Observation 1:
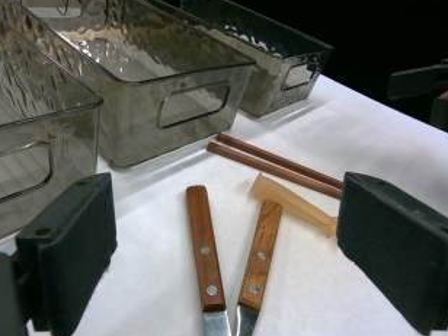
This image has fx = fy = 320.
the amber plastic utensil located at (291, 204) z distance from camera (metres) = 0.255
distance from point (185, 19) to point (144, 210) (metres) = 0.264
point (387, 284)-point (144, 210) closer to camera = point (387, 284)
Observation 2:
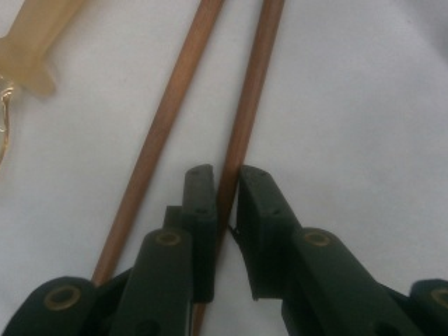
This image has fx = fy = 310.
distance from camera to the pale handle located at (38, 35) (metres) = 0.094
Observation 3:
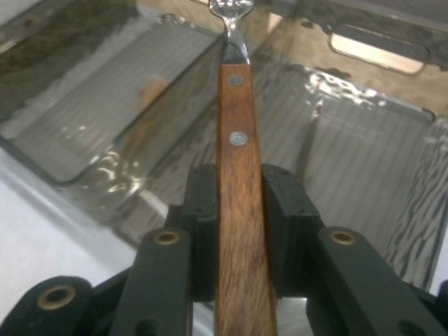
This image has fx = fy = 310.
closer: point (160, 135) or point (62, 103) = point (160, 135)
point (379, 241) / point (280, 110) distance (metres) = 0.146
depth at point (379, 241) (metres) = 0.234
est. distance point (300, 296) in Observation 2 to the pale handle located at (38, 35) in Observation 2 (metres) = 0.107
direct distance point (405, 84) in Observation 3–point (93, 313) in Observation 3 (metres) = 0.320
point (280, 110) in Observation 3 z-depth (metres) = 0.302
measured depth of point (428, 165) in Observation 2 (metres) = 0.120
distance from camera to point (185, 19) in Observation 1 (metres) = 0.381
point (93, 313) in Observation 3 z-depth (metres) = 0.058
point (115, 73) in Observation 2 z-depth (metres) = 0.107
